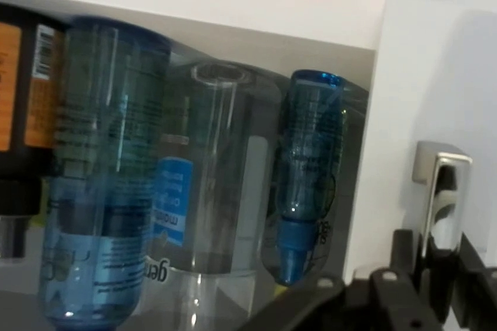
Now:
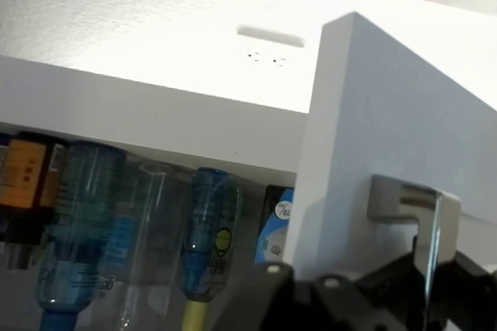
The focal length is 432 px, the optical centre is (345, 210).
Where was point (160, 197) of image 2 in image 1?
[231, 125]
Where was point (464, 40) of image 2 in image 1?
out of view
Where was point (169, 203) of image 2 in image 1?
[245, 135]
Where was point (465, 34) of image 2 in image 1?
out of view
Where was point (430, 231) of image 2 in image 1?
moved
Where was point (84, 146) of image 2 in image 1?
[92, 29]
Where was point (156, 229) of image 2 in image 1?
[227, 180]
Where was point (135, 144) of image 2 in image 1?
[187, 18]
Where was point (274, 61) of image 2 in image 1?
out of view
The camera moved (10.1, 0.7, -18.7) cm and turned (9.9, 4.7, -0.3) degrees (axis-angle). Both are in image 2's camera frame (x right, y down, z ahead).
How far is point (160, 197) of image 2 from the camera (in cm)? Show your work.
Match in image 1: (231, 125)
Lens distortion: small
With the camera's turn undone = (231, 125) rotated by (-9.9, -4.7, 0.3) degrees = (195, 199)
Shift in x = 195 − 160 = 35 px
Pixels from centre = 195 − 345 = -150 px
Depth = (focal length × move right − pixels from centre × move ahead) / shift = (432 × 10.1 − (-150) × (-18.7)) / 35 = (4363.2 − 2805) / 35 = 1558.2 / 35 = 44.5 cm
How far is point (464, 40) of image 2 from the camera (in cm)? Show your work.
Match in image 1: out of view, so can't triangulate
Depth by eye ≈ 77.7 cm
